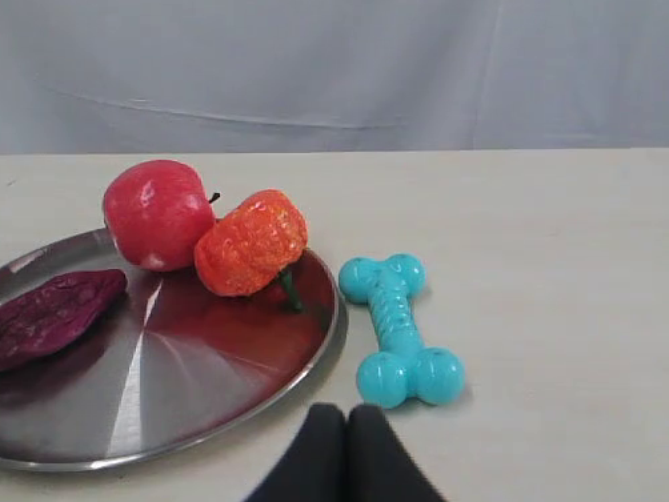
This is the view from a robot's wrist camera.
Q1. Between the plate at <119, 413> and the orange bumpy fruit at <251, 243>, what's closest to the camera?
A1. The plate is closest.

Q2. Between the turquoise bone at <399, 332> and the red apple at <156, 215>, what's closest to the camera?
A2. The turquoise bone is closest.

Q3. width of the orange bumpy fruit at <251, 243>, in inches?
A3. Close to 2.1 in.

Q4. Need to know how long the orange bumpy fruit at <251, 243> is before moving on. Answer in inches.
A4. 3.3 in, roughly.

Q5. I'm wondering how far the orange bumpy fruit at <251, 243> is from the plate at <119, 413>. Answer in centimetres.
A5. I get 13.6 cm.

